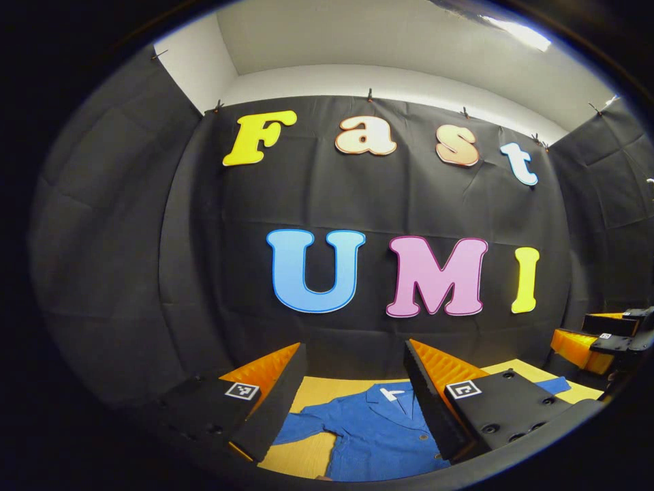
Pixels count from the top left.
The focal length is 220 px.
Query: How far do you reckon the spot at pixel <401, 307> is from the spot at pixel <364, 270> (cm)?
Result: The distance is about 18.9cm.
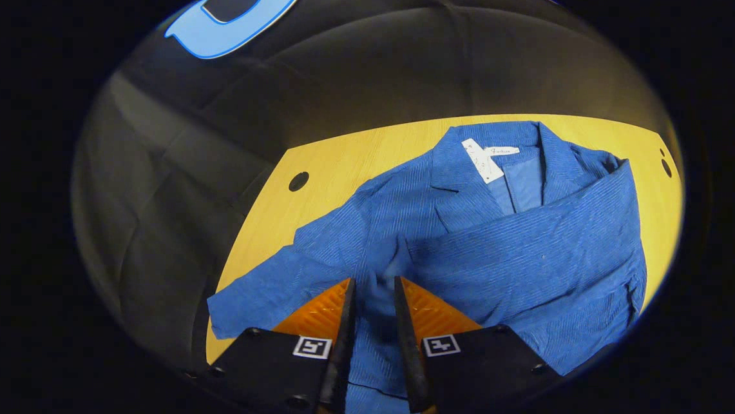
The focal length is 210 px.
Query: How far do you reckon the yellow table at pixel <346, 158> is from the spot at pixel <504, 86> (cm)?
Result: The distance is about 33.6cm.
